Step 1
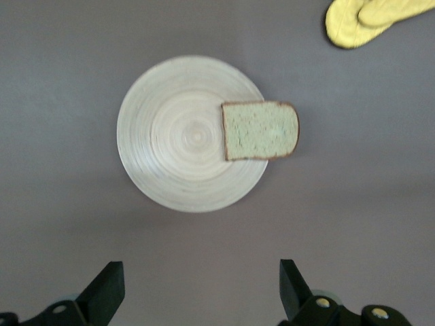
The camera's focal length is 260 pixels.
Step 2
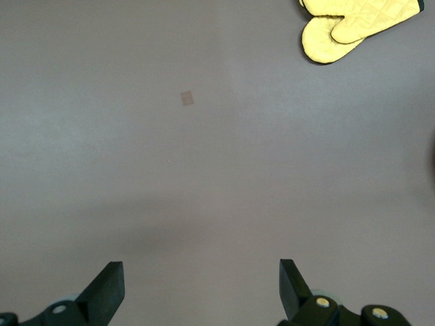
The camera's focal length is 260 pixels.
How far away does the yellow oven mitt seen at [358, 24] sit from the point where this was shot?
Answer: around 52.9 cm
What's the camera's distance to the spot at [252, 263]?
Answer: around 60.2 cm
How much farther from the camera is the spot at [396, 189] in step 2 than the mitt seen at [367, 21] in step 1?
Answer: 9.7 cm
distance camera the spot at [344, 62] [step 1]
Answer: around 52.4 cm
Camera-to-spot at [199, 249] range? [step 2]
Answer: around 59.9 cm
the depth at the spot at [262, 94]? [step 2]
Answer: around 56.9 cm
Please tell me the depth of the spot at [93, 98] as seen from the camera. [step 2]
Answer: around 57.2 cm
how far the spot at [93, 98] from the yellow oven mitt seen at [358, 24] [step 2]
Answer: around 57.5 cm
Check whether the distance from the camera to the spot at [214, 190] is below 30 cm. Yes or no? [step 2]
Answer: no
